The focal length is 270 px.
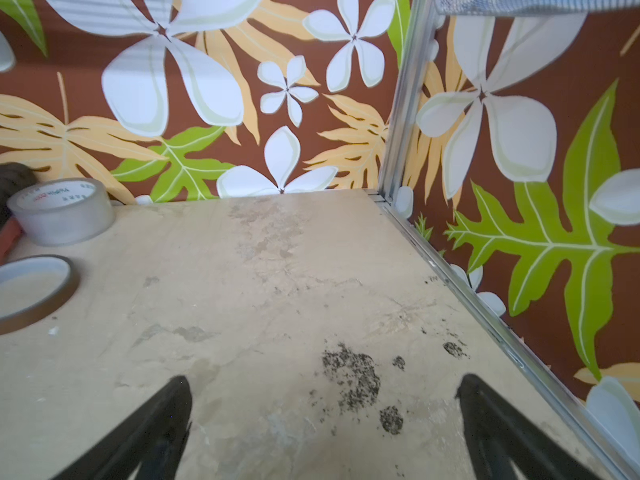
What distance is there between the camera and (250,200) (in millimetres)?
469

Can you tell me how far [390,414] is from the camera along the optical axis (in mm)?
213

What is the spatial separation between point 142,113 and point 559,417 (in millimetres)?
584

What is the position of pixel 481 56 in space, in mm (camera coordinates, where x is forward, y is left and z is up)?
(345, -208, 222)

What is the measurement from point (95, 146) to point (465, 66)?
0.55 m

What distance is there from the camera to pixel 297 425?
20.4 centimetres

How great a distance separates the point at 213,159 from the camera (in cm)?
46.5

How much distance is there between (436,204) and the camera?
0.46 meters

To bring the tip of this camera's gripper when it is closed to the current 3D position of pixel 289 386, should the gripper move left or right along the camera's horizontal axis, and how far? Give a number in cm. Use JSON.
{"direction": "left", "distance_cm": 2.5}

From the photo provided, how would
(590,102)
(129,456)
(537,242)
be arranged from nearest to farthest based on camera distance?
(129,456) < (590,102) < (537,242)

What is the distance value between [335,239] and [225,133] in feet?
0.82

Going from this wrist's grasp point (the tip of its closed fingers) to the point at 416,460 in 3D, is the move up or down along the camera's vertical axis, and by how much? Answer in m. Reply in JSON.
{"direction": "down", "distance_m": 0.096}

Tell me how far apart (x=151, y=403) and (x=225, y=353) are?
0.18 meters

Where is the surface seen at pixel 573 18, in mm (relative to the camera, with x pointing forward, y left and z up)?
(244, -233, 191)

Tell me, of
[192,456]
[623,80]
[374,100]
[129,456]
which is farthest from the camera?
[374,100]

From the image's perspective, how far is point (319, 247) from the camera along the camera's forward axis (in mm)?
377

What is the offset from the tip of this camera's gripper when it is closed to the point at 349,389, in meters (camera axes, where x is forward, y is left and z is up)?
(0.132, -0.025, -0.067)

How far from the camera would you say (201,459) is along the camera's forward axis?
0.18 m

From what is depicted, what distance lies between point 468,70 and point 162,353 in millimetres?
482

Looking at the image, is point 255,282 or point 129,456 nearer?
point 129,456

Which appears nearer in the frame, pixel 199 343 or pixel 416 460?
pixel 416 460

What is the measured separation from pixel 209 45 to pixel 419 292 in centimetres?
42.2

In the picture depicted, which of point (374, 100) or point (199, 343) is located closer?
point (199, 343)

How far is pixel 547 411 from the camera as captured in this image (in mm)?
220

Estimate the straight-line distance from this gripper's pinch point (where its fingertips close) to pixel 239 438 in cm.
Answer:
14.2

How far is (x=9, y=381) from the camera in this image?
0.22m

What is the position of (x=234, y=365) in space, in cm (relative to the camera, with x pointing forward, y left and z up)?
(23.7, 7.4, -10.2)
